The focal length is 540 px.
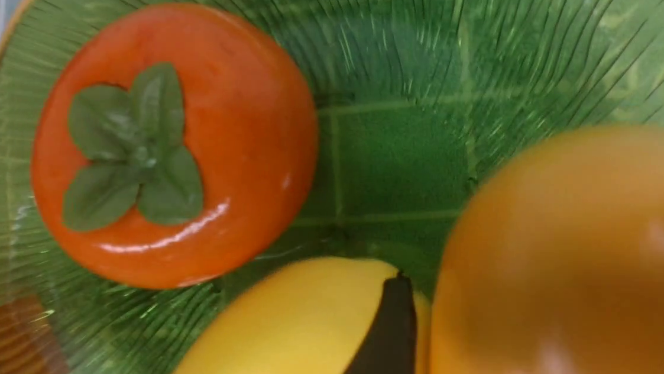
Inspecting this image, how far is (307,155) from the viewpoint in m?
0.16

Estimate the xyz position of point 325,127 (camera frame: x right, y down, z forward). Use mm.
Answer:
(-2, -22, 198)

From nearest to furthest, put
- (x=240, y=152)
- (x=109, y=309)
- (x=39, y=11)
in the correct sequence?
1. (x=240, y=152)
2. (x=39, y=11)
3. (x=109, y=309)

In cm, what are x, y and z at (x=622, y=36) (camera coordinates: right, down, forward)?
(8.1, -4.2, 14.7)

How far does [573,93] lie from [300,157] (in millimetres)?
89

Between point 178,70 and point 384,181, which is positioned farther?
point 384,181

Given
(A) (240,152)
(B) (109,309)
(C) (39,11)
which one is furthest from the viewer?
(B) (109,309)

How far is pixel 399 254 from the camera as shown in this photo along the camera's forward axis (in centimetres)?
18.9

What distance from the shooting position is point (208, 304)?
0.21 meters

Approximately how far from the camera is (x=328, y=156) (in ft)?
0.65

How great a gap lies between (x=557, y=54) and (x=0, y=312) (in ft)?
0.70

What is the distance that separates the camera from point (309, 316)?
143mm

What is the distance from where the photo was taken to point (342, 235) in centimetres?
19.5

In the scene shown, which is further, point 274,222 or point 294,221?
point 294,221

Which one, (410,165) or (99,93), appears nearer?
(99,93)

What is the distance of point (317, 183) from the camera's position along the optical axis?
199 mm

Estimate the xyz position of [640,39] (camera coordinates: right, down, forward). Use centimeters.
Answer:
(8.5, -4.1, 14.5)

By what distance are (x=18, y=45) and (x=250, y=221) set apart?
110mm

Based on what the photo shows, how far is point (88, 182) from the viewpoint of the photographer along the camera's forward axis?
0.15m

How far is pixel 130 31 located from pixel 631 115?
148 mm

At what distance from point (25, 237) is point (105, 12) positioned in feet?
0.29

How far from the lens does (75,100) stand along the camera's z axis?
0.513 feet
